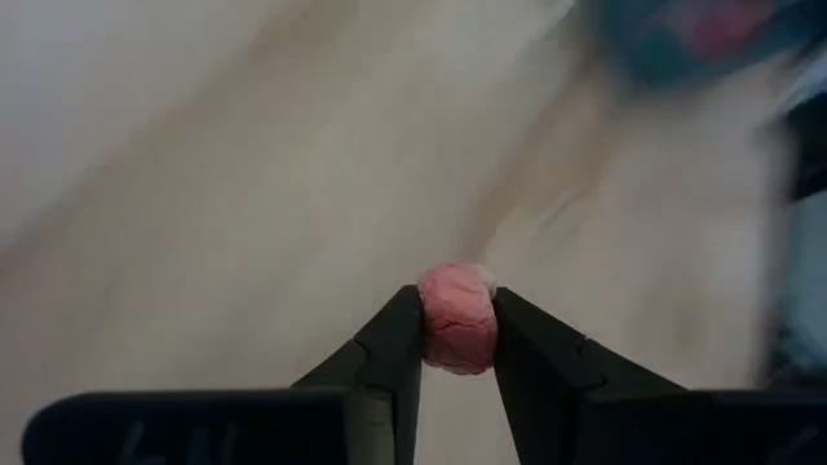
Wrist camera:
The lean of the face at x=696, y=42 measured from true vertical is 47°.
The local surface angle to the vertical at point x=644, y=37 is 5°.
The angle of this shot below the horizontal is 61°.
